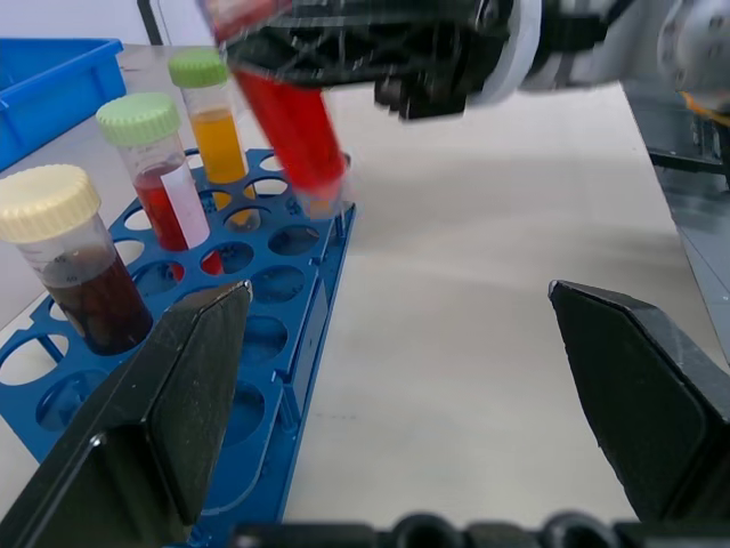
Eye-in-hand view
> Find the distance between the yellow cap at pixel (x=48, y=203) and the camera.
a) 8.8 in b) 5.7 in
b
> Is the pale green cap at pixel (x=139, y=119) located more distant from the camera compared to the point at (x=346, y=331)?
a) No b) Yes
a
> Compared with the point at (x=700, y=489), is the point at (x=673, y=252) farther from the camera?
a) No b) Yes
b
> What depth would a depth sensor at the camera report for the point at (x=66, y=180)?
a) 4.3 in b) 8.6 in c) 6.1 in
c
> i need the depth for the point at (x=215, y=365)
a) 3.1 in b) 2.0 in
a
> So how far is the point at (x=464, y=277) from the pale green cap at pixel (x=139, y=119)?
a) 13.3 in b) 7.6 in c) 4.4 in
b
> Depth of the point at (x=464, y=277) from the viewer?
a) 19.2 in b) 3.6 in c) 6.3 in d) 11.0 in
d
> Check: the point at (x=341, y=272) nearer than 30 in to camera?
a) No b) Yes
b
